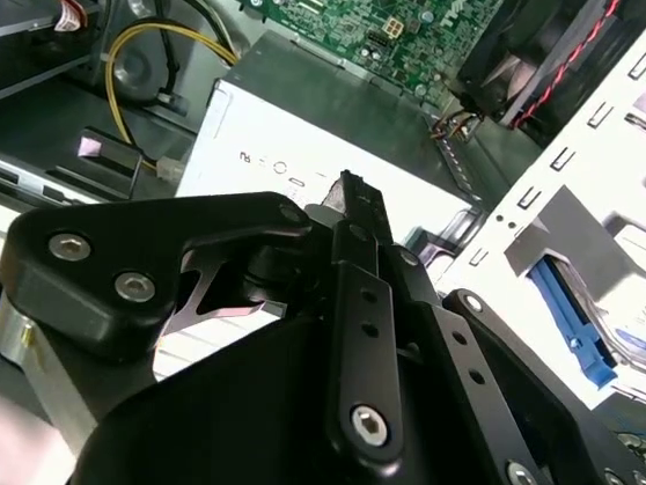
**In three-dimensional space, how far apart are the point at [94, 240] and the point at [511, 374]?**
9.3 cm

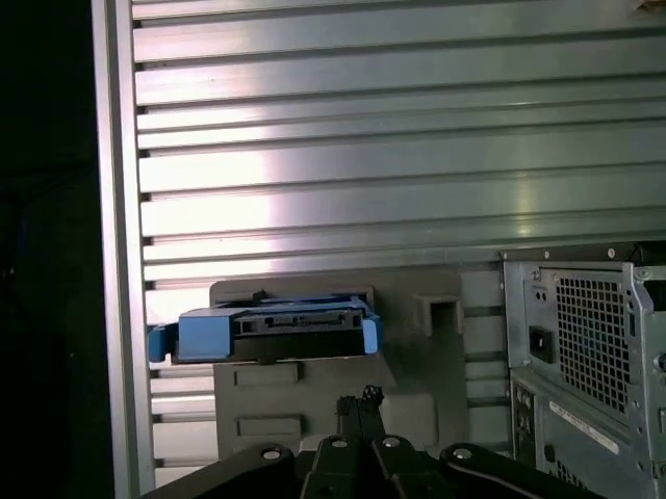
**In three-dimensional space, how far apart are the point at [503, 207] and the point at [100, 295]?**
117.0 cm

